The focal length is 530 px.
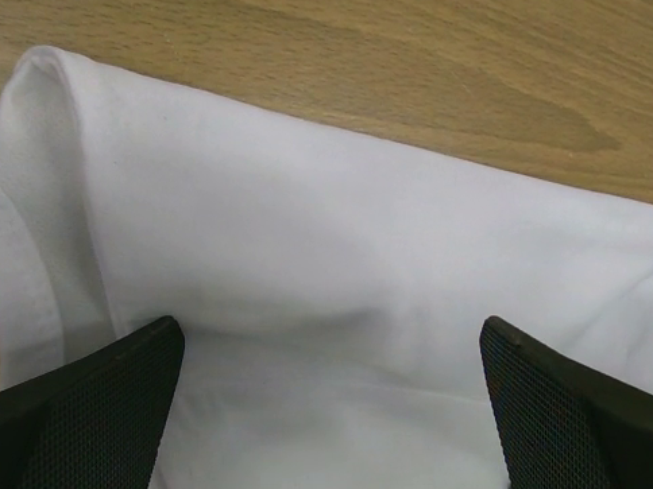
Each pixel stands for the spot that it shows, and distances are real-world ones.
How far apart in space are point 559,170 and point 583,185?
0.018 meters

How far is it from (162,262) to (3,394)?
0.182 ft

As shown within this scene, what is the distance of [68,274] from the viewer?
0.137 meters

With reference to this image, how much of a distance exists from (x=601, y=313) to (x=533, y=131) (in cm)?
9.0

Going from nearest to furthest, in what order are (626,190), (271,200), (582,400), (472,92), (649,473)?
(649,473) → (582,400) → (271,200) → (472,92) → (626,190)

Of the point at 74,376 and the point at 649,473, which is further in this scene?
the point at 74,376

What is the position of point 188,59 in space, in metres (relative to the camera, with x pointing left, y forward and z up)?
(0.038, 0.150, 0.051)

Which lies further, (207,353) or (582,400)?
(207,353)

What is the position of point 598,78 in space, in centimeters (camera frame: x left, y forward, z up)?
(-12.1, 23.0, 7.4)

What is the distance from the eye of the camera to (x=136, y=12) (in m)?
0.143

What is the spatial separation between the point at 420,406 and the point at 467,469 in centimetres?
4.0

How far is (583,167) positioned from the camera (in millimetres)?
231

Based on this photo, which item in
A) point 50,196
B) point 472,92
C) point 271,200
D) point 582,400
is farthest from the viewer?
point 472,92

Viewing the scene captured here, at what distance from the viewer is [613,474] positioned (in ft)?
0.237

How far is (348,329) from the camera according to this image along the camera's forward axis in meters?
0.174

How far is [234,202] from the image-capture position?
15.2 cm

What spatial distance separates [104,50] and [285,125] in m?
0.051

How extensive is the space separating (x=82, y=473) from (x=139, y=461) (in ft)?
0.082

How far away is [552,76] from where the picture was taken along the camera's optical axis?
21.6 centimetres

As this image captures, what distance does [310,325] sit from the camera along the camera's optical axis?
16.8 cm

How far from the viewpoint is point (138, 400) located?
120 mm

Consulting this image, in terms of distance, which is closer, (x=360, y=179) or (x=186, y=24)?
(x=186, y=24)

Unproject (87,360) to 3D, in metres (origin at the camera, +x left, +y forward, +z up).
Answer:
(0.050, 0.112, -0.024)
